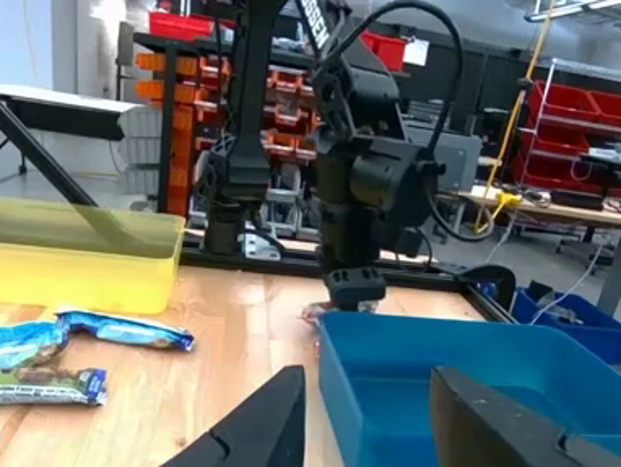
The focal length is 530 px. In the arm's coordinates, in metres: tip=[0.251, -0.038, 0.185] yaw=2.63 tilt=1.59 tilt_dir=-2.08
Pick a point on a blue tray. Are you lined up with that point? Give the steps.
Blue tray: at (382, 355)
Going straight down, the gripper lands: below the picture
Gap right in the picture ≈ 0.074 m
Gap up in the picture ≈ 0.372 m
Picture right, in the arm's axes = (cos(yaw), sin(yaw)) = (cos(2.63), sin(2.63)) = (-0.872, 0.490)
Picture up, in the arm's axes = (-sin(yaw), cos(yaw)) = (-0.490, -0.872)
Move = gap right × picture right + gap up × picture up = 0.074 × (-0.872, 0.490) + 0.372 × (-0.490, -0.872) = (-0.247, -0.288) m
New position = tip + move = (0.251, -0.038) + (-0.247, -0.288) = (0.004, -0.326) m
Length of the move = √((-0.247)² + (-0.288)²) = 0.379 m
Lined up (within 0.02 m)? 0.379 ≥ 0.02, so no
